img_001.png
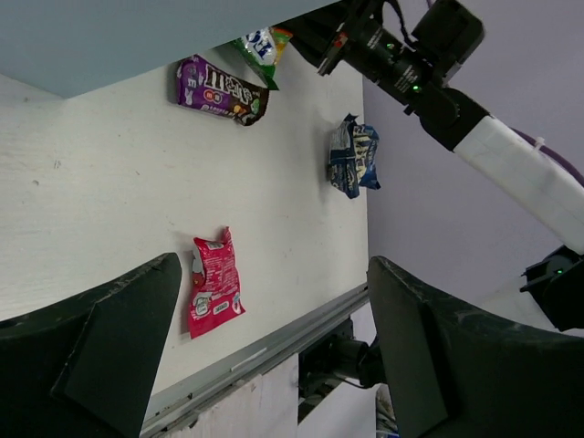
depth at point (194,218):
37 centimeters.
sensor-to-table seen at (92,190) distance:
28 centimeters.
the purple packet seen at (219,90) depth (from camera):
37 centimeters.
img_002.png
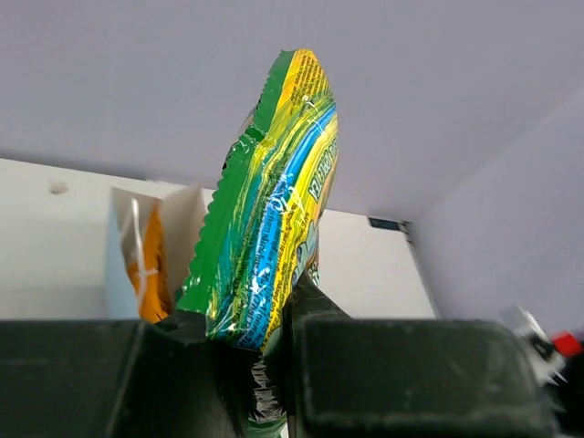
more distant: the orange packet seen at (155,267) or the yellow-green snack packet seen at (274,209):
The orange packet.
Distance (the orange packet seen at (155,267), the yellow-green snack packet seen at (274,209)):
32 centimeters.
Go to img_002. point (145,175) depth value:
74 centimeters.
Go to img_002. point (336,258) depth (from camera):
84 centimeters.
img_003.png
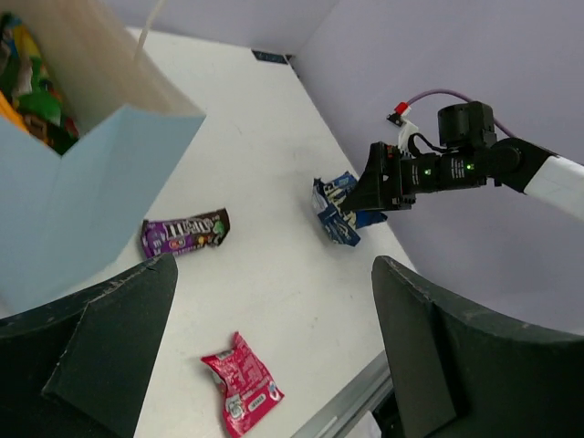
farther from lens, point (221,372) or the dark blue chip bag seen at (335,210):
The dark blue chip bag seen at (335,210).
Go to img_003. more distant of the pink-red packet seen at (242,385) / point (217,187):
Point (217,187).
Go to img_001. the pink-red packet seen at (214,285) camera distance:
37 centimeters.
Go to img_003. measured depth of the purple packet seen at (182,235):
47 centimeters.
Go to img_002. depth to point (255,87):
60 centimeters.
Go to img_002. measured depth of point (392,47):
57 centimeters.
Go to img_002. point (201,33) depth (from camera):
52 centimeters.
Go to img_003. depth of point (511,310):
74 centimeters.
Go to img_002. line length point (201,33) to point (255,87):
12 centimeters.
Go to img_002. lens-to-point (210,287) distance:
8 centimeters.
